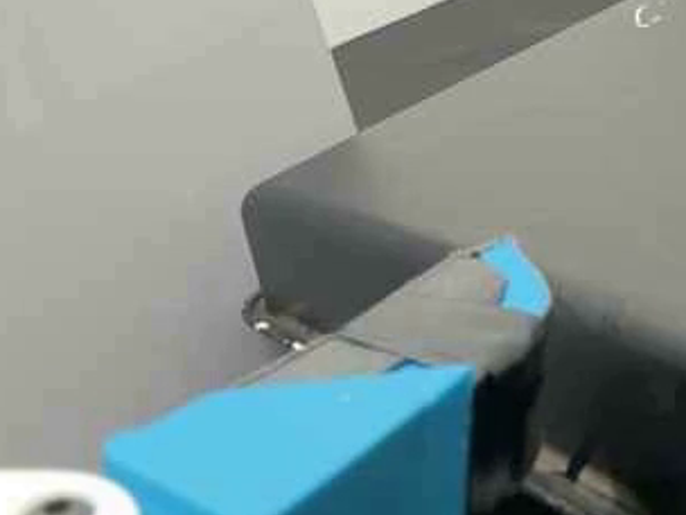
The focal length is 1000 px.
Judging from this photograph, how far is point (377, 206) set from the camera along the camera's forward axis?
0.950 ft

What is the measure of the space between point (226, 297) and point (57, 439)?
0.234 feet

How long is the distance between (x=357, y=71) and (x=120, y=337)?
2.164ft

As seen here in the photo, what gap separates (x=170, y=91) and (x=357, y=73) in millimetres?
636

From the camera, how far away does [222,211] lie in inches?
13.91

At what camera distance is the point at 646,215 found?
0.232 metres

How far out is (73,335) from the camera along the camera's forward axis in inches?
12.87

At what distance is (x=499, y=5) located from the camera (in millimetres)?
1011

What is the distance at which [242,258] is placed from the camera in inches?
14.17

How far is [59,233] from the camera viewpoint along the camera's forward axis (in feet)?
1.052

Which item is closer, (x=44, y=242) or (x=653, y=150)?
(x=653, y=150)

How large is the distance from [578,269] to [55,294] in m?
0.175

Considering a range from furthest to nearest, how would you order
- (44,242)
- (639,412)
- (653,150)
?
1. (44,242)
2. (653,150)
3. (639,412)

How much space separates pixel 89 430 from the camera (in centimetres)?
33.4

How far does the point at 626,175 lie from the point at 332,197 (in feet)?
0.301

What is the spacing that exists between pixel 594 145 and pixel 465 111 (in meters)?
0.072

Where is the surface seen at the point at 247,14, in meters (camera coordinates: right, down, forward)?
(-0.034, -0.086, 0.352)

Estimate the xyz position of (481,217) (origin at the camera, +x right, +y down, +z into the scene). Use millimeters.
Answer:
(36, -10, 261)

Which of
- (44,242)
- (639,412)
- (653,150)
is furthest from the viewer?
(44,242)

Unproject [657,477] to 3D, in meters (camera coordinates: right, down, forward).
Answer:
(0.061, 0.042, 0.200)

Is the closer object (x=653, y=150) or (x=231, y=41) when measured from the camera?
(x=653, y=150)

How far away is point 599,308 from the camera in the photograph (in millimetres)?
205

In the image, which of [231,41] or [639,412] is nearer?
[639,412]
